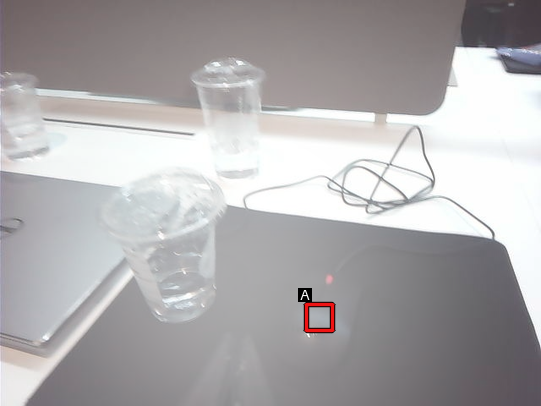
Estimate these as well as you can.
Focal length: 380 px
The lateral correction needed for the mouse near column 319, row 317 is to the right.
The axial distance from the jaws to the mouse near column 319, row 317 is 14.6 centimetres.
